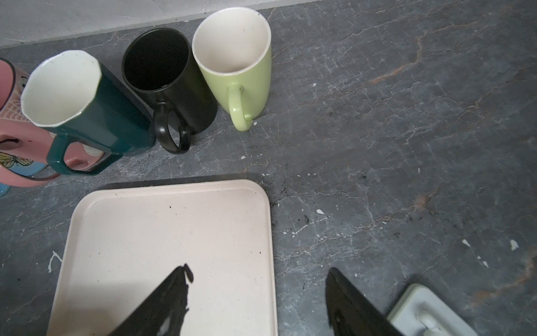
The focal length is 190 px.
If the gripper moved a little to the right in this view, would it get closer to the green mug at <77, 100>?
no

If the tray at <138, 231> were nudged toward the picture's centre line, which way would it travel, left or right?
right

